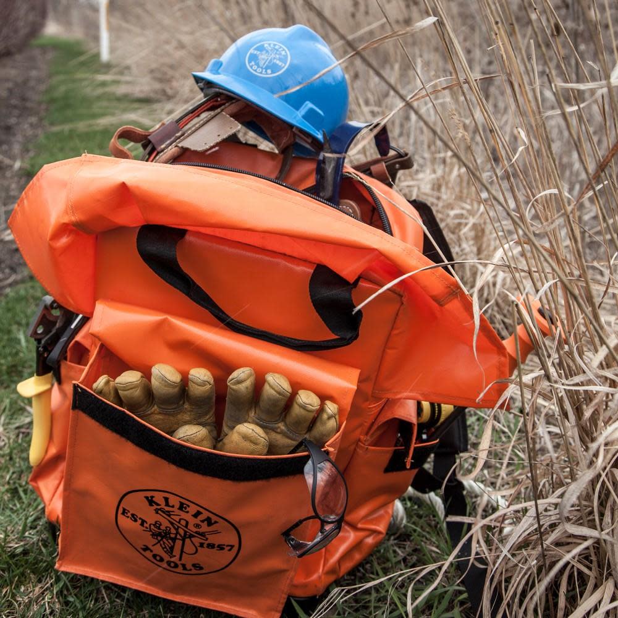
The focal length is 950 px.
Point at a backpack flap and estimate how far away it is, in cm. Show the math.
Position in the image: (276, 229)
Edge pixels: (35, 181), (502, 344)
Size in the image = sqrt((502 - 35)^2 + (344 - 181)^2) = 495 px
Real size ≈ 65.0 cm
Depth = focal length * real size / size in the image = 950 * 65.0 / 495 = 124.7 cm
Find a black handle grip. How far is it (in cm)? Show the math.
Position in the image: (321, 293)
Edge pixels: (137, 249), (359, 327)
Size in the image = sqrt((359 - 137)^2 + (327 - 249)^2) = 235 px
Real size ≈ 30.8 cm
Depth = focal length * real size / size in the image = 950 * 30.8 / 235 = 124.5 cm
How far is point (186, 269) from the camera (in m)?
1.272
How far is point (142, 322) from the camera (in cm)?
127.5
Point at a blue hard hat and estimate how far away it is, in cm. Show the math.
Position in the image: (282, 73)
Edge pixels: (224, 54), (347, 102)
Size in the image = sqrt((347 - 224)^2 + (102 - 54)^2) = 132 px
Real size ≈ 20.5 cm
Depth = focal length * real size / size in the image = 950 * 20.5 / 132 = 147.5 cm
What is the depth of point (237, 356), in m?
1.261
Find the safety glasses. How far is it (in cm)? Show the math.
Position in the image: (320, 502)
Edge pixels: (310, 553), (327, 455)
Size in the image = sqrt((327 - 310)^2 + (553 - 455)^2) = 99 px
Real size ≈ 12.6 cm
Depth = focal length * real size / size in the image = 950 * 12.6 / 99 = 120.9 cm
